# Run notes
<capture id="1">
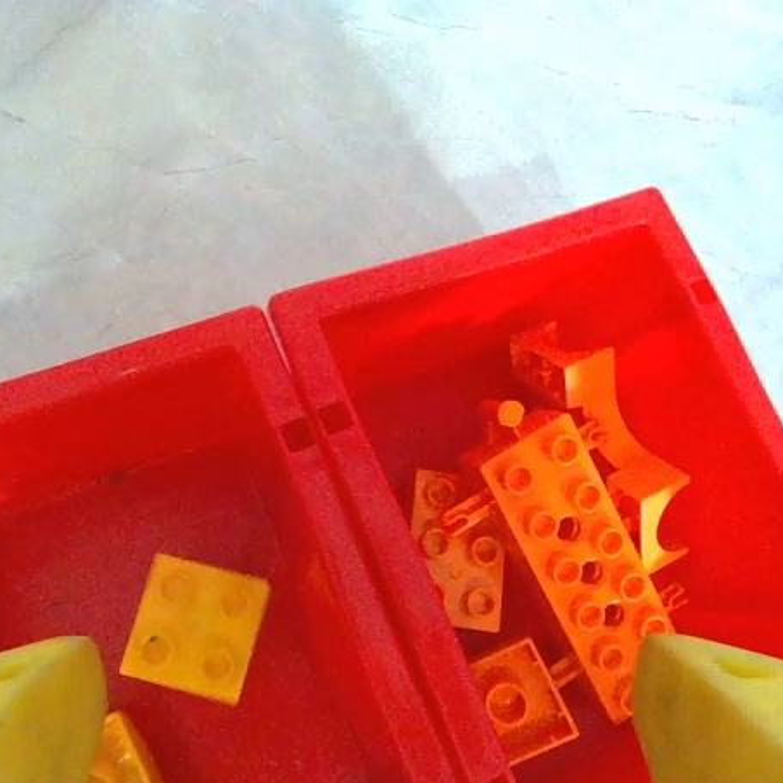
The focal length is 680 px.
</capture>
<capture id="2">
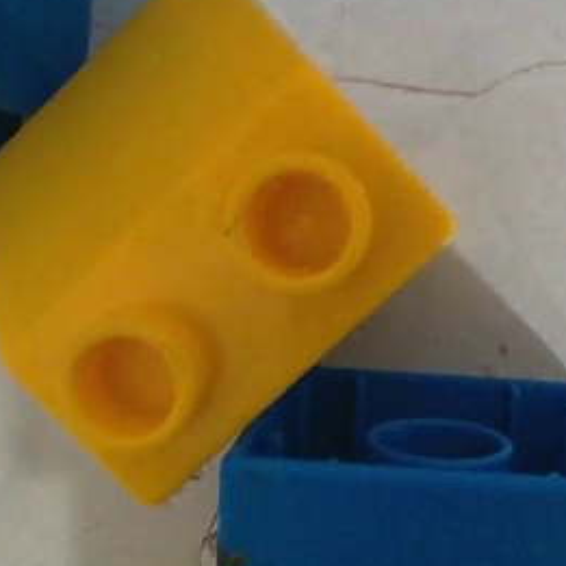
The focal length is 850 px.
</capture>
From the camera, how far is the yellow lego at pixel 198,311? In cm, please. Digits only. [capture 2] 5.9
